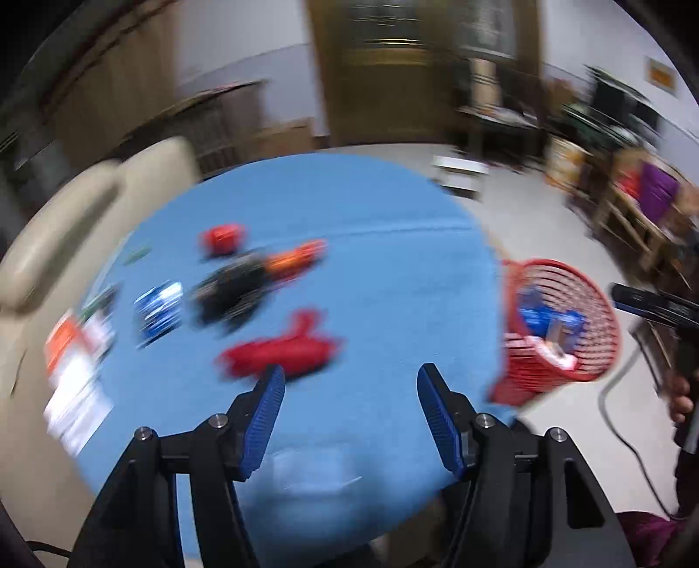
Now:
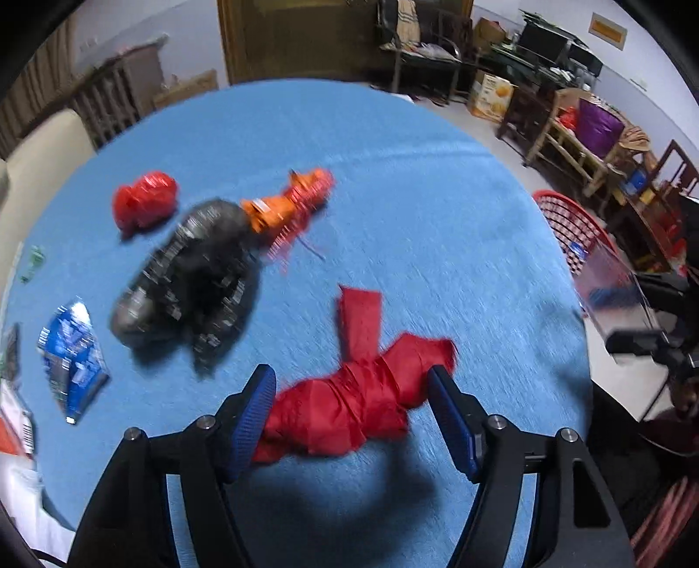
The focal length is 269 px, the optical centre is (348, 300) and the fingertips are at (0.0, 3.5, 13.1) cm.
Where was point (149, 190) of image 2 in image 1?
[220, 237]
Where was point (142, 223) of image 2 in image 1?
[215, 253]
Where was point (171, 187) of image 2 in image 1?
[238, 235]
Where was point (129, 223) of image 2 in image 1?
[207, 251]
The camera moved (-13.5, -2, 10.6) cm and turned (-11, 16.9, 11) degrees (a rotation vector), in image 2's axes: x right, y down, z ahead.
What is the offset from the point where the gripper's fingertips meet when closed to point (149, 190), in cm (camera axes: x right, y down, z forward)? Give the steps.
In image 1: (220, 237)
Lens distortion: too large to triangulate
Depth by eye: about 16.6 cm
Right of the camera: about -16.9 cm
Down from the camera: about -9.3 cm
Offset = (right, down, depth) - fingertips = (-16.9, -9.3, 16.6) - (0.0, 3.5, 13.1) = (-16.9, -12.8, 3.5) cm
Would the fingertips close on that exact spot? no
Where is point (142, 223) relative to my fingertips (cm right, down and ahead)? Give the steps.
In image 1: (215, 253)
Lens distortion: too large to triangulate
Depth by eye: about 17.8 cm
Right of the camera: about -18.2 cm
Down from the camera: about -6.8 cm
Offset = (right, down, depth) - fingertips = (-18.2, -6.8, 17.8) - (0.0, 3.5, 13.1) = (-18.2, -10.3, 4.7) cm
Would the fingertips close on that exact spot? no
